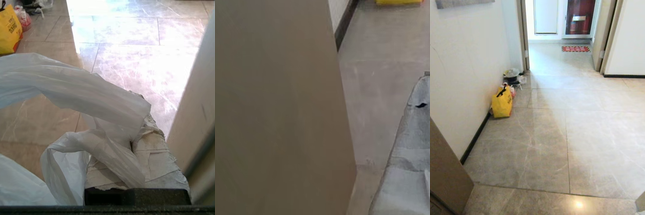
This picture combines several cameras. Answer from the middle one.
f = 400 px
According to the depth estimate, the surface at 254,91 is 29.2 centimeters from the camera.
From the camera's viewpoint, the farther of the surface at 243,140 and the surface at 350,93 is the surface at 350,93.
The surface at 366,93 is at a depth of 105.0 centimeters.
